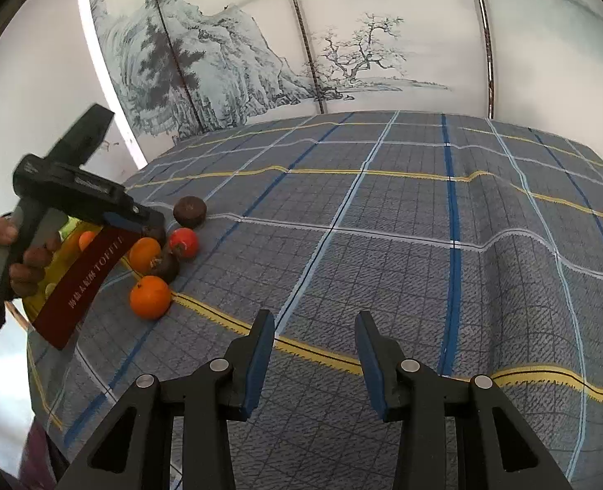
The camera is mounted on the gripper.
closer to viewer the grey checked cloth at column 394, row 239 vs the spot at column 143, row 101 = the grey checked cloth at column 394, row 239
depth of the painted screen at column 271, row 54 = 61.5 cm
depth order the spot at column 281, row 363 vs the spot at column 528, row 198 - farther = the spot at column 528, row 198
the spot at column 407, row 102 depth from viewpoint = 56.2 cm
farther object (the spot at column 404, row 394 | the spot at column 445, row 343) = the spot at column 445, row 343
